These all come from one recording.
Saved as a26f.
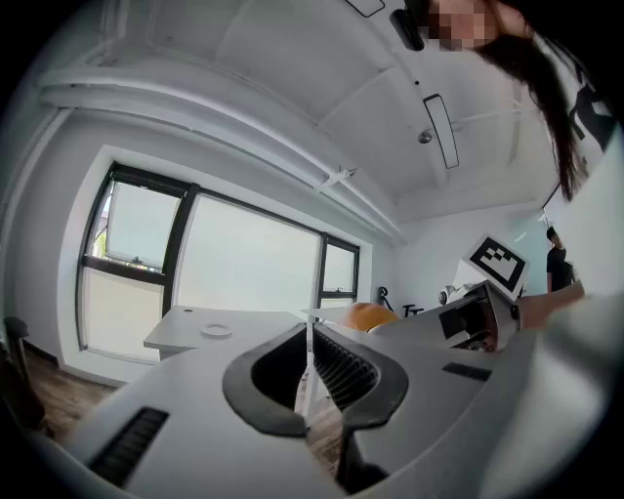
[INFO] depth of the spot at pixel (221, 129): 76 centimeters
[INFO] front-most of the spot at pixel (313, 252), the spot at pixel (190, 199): the spot at pixel (190, 199)
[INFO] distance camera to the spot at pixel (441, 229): 230 centimeters
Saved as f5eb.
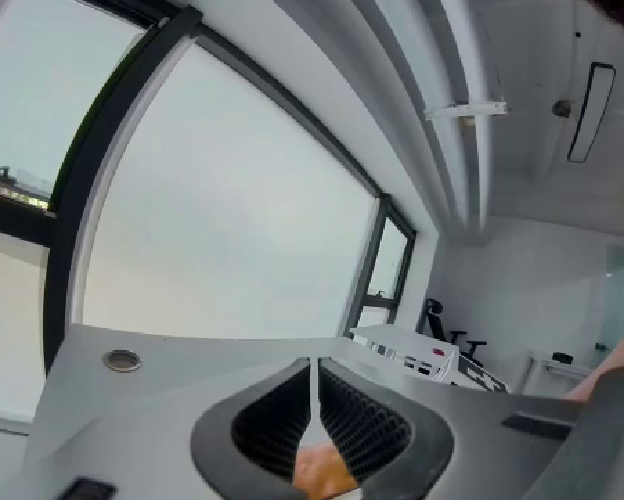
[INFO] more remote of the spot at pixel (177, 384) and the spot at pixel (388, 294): the spot at pixel (388, 294)
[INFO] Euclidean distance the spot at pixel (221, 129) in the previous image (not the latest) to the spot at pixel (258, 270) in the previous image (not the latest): 130 centimeters
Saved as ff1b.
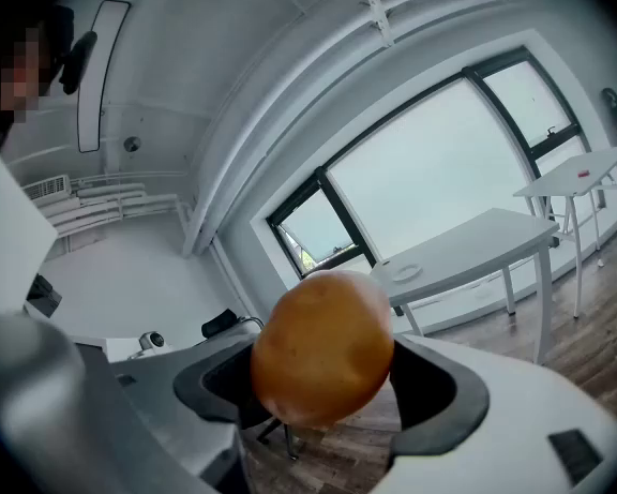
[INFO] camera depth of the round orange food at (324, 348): 7 centimeters
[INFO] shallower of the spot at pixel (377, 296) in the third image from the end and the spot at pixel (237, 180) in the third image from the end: the spot at pixel (237, 180) in the third image from the end
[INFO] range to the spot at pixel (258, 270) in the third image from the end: 152 centimeters
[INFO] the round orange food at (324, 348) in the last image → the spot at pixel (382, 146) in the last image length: 159 centimeters
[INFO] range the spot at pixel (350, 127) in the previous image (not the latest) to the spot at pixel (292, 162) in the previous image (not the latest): 36 centimeters
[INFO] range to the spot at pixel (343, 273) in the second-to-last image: 149 centimeters
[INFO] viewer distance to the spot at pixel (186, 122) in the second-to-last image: 64 centimeters
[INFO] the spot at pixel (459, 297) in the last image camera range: 106 centimeters
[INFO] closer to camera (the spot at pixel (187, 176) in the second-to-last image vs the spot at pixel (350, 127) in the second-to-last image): the spot at pixel (187, 176) in the second-to-last image
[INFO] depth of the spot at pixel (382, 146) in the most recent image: 120 centimeters
